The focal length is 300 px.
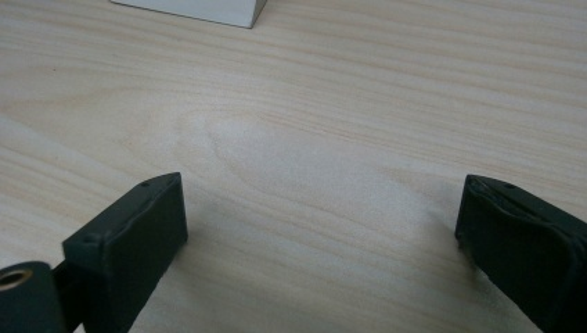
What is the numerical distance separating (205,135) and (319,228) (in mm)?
57

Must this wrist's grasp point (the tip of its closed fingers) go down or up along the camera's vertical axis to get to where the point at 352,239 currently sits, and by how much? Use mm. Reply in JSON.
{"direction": "down", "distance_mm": 17}

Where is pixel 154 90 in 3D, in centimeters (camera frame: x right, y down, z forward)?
(-5.9, -3.2, 12.8)

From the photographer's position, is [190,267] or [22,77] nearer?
[190,267]

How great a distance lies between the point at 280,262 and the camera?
95mm

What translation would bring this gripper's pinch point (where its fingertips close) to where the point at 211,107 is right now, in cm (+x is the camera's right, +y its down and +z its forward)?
(-4.3, -3.1, 1.2)

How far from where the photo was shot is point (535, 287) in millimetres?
63

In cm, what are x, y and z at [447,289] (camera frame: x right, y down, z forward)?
(4.7, 3.8, 9.1)

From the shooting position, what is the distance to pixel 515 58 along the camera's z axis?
0.136 meters

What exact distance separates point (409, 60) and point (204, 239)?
0.378 ft

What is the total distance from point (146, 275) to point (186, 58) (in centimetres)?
10.5

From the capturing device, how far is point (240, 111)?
0.123 metres

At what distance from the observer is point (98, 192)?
4.21 inches

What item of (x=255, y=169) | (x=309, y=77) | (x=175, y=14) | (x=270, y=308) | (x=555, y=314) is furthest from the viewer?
(x=175, y=14)

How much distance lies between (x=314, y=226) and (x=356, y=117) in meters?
0.049

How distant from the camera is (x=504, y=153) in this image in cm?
11.4

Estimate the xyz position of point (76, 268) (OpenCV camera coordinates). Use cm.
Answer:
(-3.7, 1.8, 5.2)

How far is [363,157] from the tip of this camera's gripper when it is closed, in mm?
20

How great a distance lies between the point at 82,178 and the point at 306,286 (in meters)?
0.089

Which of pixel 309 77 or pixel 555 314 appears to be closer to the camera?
pixel 555 314

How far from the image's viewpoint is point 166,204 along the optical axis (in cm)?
7.2

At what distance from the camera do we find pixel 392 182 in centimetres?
10.8

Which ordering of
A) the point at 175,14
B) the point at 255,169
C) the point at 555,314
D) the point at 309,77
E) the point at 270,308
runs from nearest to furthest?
the point at 555,314, the point at 270,308, the point at 255,169, the point at 309,77, the point at 175,14

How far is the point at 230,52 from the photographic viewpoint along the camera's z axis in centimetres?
13.9

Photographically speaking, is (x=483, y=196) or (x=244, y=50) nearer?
(x=483, y=196)

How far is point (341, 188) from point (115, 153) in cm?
8.6

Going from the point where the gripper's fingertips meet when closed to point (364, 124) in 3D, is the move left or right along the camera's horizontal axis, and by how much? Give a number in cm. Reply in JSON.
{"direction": "right", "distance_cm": 2.0}
